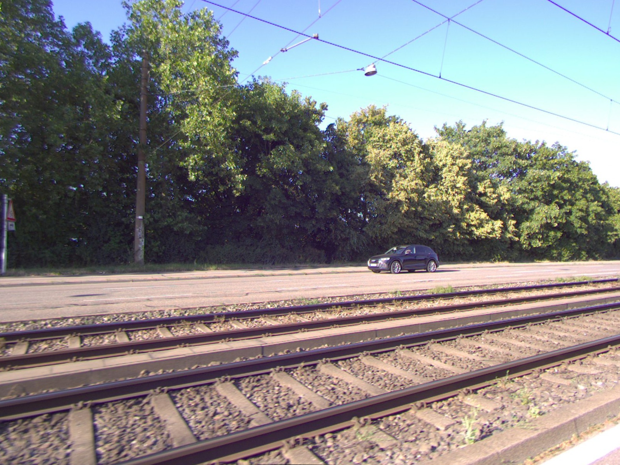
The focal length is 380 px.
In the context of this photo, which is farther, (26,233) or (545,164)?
(545,164)

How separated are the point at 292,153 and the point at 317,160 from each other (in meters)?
1.83

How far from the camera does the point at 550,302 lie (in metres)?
9.06

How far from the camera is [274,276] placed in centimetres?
1716

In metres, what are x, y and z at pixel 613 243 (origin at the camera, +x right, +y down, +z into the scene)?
(36.09, 1.24, 47.23)

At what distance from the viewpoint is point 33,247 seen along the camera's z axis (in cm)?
1983

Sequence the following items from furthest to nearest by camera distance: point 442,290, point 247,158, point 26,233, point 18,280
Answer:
point 247,158 > point 26,233 > point 18,280 > point 442,290

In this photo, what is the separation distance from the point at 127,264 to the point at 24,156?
731 centimetres

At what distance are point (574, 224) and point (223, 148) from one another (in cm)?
3735

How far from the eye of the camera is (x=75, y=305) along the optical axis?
8.52 metres

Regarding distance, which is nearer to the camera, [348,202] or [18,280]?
[18,280]

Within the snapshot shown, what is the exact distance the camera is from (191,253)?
924 inches

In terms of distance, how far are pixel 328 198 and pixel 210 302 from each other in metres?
18.2

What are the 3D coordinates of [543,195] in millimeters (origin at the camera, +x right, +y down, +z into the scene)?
(23613, -3644, 39853)

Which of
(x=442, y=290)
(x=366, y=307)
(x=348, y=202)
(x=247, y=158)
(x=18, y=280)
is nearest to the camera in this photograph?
(x=366, y=307)

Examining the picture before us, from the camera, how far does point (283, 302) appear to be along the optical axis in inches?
344

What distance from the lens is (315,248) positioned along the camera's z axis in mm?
27197

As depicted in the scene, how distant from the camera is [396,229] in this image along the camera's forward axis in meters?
30.9

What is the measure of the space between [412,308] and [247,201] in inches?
934

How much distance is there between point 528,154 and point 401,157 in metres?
15.6

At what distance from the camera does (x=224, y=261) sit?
23.0 m

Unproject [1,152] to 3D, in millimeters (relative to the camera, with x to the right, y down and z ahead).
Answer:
(-16965, -4218, 20264)

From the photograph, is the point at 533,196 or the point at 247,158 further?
the point at 533,196
